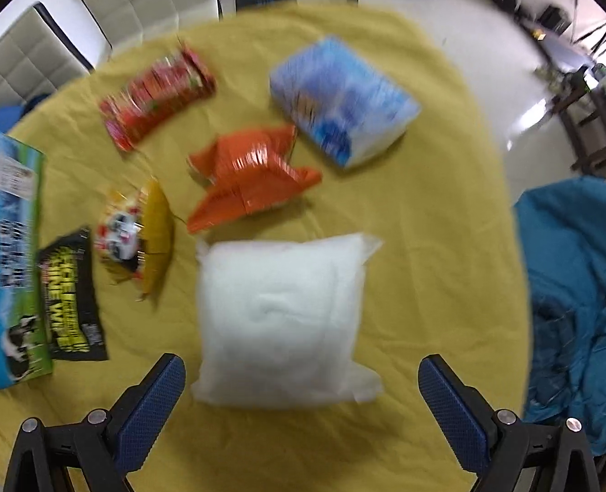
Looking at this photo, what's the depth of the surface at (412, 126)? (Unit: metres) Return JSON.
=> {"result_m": 0.208}
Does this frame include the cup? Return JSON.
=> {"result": false}
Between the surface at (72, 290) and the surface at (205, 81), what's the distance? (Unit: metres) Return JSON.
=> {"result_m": 0.241}
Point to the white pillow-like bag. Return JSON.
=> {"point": [279, 317]}
